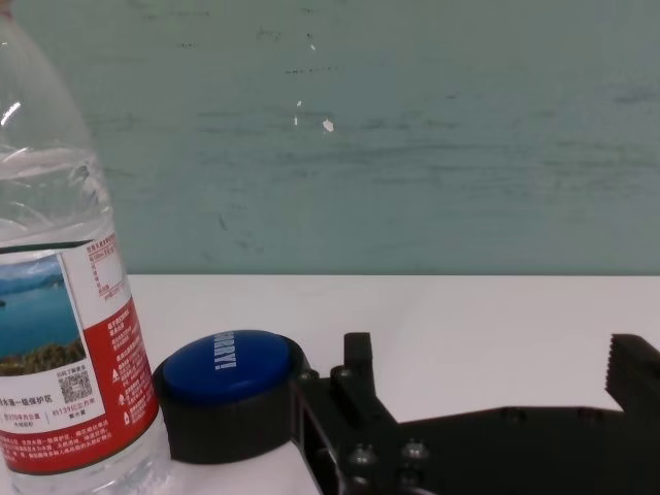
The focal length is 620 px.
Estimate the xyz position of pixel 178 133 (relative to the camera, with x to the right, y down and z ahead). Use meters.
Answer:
(-0.133, -0.101, 0.519)

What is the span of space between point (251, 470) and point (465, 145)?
281 mm

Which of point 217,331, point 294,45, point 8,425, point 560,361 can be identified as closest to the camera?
point 8,425

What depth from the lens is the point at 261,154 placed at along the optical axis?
1.655 ft

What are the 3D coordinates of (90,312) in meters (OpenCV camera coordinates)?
(-0.091, 0.021, 0.230)

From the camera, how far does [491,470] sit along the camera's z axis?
10.0 cm

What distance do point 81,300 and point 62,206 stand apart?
0.112ft

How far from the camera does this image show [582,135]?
0.434 metres

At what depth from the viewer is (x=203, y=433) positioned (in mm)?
286

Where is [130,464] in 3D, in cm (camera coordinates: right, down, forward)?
(-8.3, 8.3, 25.1)

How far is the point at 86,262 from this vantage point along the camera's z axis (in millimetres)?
227

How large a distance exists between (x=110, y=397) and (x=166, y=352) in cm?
17.7

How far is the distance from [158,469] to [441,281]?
277mm

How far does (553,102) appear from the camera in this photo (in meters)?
0.432

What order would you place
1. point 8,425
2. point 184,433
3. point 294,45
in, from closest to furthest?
point 8,425 < point 184,433 < point 294,45

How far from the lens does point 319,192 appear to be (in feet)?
1.645

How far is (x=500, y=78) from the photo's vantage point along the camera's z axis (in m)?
0.436

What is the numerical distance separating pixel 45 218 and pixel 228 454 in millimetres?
137

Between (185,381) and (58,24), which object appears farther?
(58,24)

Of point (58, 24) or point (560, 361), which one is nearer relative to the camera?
point (560, 361)

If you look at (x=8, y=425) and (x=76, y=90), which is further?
(x=76, y=90)

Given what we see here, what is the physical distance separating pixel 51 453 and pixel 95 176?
10.4 centimetres

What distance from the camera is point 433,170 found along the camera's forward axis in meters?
0.470
